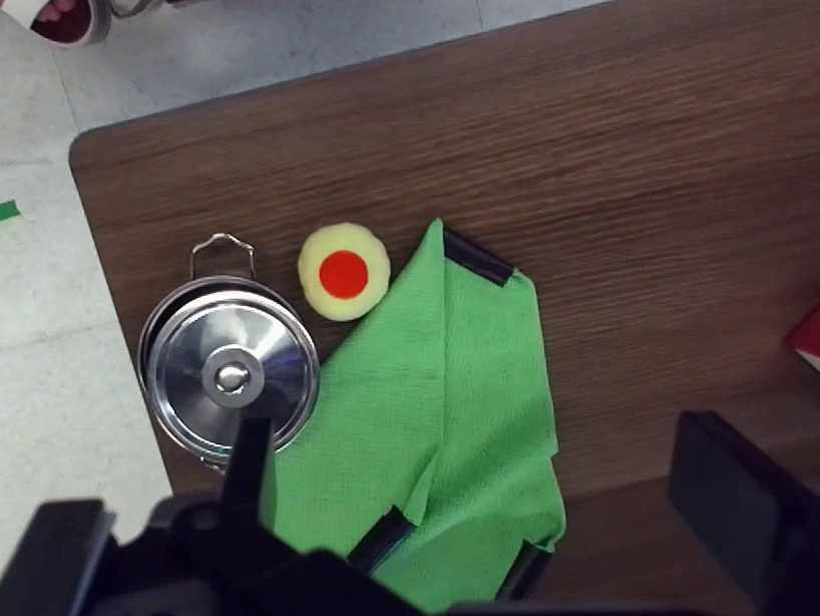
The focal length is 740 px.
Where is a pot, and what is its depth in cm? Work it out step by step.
Location: (226, 354)
Edge pixels: (149, 407), (293, 310)
Apparent size = √((293 - 149)² + (407 - 310)²) = 174 px
Physical size ≈ 10.2 cm
Depth = focal length · physical size / apparent size = 740 · 10.2 / 174 = 43.4 cm
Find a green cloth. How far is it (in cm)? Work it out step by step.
Location: (426, 439)
Edge pixels: (329, 358), (564, 513)
Apparent size = √((564 - 329)² + (513 - 358)²) = 282 px
Physical size ≈ 17.8 cm
Depth = focal length · physical size / apparent size = 740 · 17.8 / 282 = 46.7 cm
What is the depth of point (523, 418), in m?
0.460
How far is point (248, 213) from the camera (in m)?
0.440
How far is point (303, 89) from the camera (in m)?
0.423
